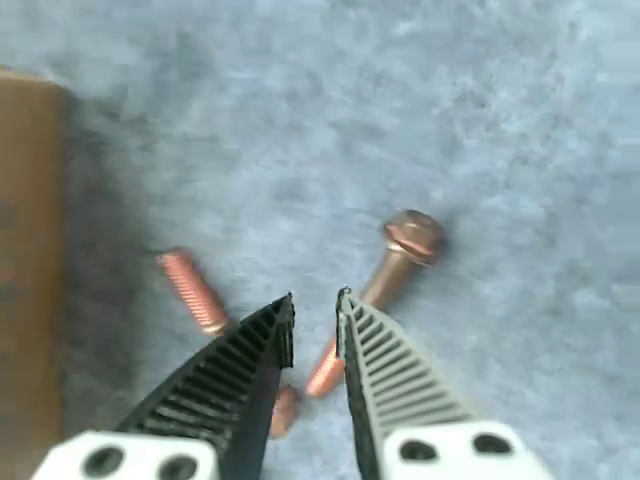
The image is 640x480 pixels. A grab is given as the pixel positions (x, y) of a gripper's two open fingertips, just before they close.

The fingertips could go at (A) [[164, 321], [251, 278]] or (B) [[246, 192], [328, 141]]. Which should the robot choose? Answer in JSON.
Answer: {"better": "A", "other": "misses"}

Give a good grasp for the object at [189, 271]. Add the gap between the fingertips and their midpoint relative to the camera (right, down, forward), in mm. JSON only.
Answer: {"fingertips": [[164, 309], [232, 267]], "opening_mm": 30, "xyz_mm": [-42, 17, 155]}

